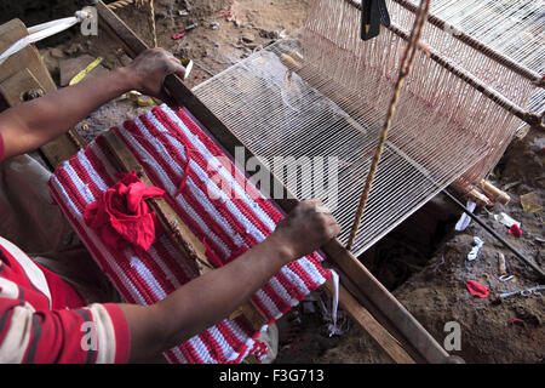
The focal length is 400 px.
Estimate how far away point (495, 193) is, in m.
2.164
